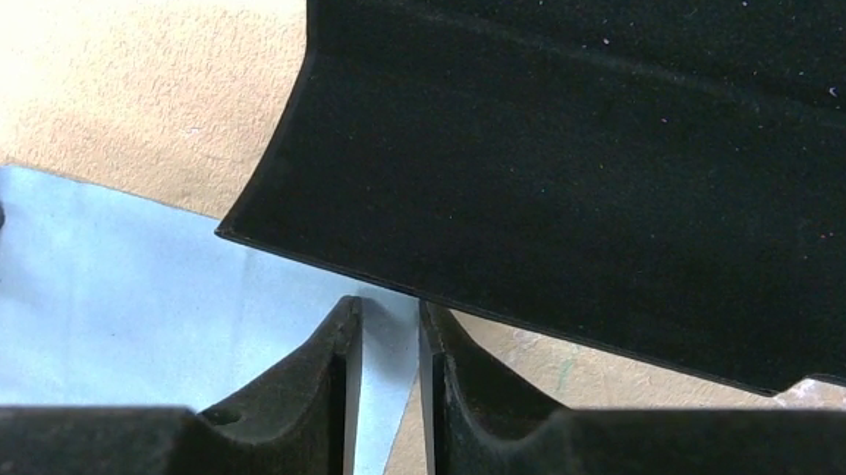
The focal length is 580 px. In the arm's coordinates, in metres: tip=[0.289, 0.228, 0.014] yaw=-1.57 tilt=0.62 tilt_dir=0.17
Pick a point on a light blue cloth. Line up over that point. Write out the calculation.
Light blue cloth: pixel (106, 298)
Where the gripper would land: (391, 302)
Offset right in the picture ≈ -0.081 m
Offset up in the picture ≈ -0.002 m
Picture right, in the arm's axes = (cos(yaw), sin(yaw)) = (cos(-1.57), sin(-1.57)) = (0.001, -1.000)
Picture up, in the arm's axes = (-sin(yaw), cos(yaw)) = (1.000, 0.001)
Move = offset right × picture right + offset up × picture up = -0.081 × (0.001, -1.000) + (-0.002) × (1.000, 0.001) = (-0.002, 0.081) m
New position = tip + move = (0.289, 0.228) + (-0.002, 0.081) = (0.287, 0.309) m
Distance to move = √((-0.002)² + 0.081²) = 0.081 m
Lined up to begin with (within 0.02 m)? 0.081 ≥ 0.02, so no
